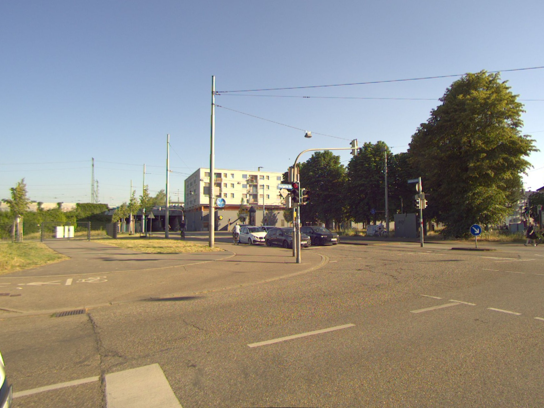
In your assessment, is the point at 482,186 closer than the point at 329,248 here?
No

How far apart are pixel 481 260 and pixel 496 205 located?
76.7ft

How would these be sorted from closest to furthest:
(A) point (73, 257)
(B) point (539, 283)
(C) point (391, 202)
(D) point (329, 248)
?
(B) point (539, 283) → (A) point (73, 257) → (D) point (329, 248) → (C) point (391, 202)

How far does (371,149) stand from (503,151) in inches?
788

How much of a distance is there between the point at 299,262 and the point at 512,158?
89.7 ft

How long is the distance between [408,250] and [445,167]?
22.2 m

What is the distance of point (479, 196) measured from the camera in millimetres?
30585

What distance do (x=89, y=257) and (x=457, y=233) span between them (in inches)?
1235

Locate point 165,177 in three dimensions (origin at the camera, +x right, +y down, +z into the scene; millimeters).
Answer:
(-10868, -2605, 34668)

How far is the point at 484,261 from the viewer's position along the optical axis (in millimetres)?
11287

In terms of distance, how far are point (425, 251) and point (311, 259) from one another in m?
5.66

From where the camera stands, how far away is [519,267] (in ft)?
31.8

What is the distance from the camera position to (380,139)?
167 feet

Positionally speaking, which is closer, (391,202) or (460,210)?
(460,210)

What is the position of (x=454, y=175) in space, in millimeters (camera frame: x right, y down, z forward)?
(17759, -2626, 31994)

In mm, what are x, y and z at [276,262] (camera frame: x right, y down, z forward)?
(195, 2191, 12896)

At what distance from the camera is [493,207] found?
30.5 m

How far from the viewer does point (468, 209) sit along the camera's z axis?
3198 centimetres

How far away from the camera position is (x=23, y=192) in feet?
103

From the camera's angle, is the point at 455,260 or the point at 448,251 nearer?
the point at 455,260

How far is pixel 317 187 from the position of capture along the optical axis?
5437 centimetres

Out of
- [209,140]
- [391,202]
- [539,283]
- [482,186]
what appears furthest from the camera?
[391,202]

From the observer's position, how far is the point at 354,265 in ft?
39.1
